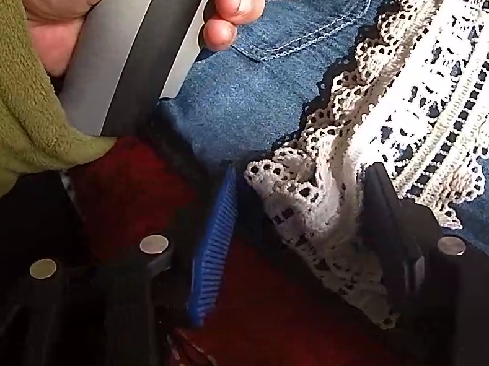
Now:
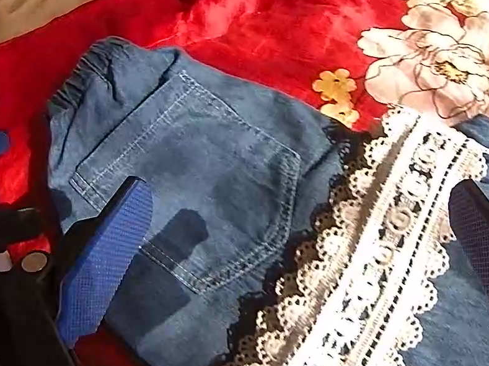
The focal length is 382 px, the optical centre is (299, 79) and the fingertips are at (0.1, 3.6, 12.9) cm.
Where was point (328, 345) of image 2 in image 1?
[415, 102]
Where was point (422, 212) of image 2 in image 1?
out of view
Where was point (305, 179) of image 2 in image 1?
out of view
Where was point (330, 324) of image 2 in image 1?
[417, 76]
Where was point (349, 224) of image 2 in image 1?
out of view
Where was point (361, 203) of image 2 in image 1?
out of view
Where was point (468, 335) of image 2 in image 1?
out of view
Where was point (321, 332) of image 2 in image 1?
[407, 84]
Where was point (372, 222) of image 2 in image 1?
out of view
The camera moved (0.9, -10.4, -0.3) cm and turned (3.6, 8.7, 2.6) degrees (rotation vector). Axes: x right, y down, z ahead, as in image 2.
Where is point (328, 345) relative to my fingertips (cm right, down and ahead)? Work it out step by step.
Same point in image 1: (415, 102)
Lens distortion: too large to triangulate
Estimated depth ≈ 13.9 cm
Right of the camera ≈ 1.3 cm
Down from the camera ≈ 11.8 cm
Offset = (right, down, depth) − fingertips = (1.3, 11.8, 13.9) − (0.1, 3.6, 12.9) = (1.2, 8.2, 1.0) cm
If I closed now, would that point be between the fingertips? no
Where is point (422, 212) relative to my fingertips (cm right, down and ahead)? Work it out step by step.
Same point in image 1: out of view, so can't triangulate
Estimated depth ≈ 17.7 cm
Right of the camera ≈ 6.2 cm
Down from the camera ≈ 6.7 cm
Offset = (right, down, depth) − fingertips = (6.2, 6.7, 17.7) − (0.1, 3.6, 12.9) = (6.1, 3.1, 4.8) cm
If I closed now, would that point be between the fingertips? no
